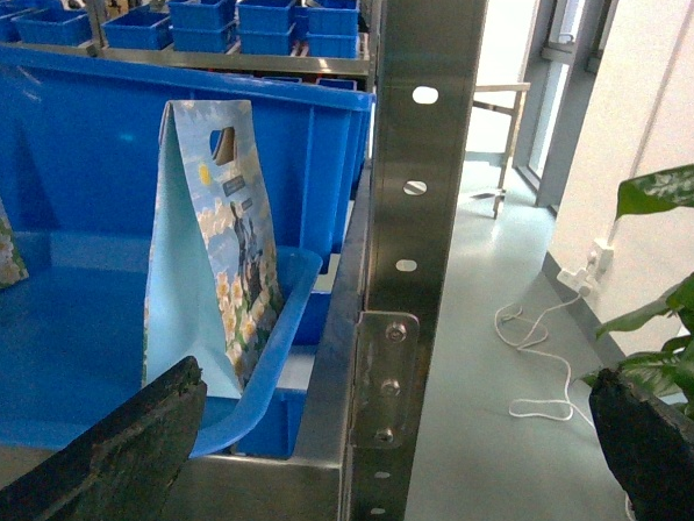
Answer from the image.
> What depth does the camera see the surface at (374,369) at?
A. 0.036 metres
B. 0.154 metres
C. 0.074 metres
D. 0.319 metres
D. 0.319 metres
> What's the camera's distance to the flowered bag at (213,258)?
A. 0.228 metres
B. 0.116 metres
A. 0.228 metres
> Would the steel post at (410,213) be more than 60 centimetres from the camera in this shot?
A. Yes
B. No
B. No
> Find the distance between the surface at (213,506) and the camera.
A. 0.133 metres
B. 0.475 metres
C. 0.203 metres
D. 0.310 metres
C. 0.203 metres
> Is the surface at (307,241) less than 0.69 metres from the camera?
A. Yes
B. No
A. Yes
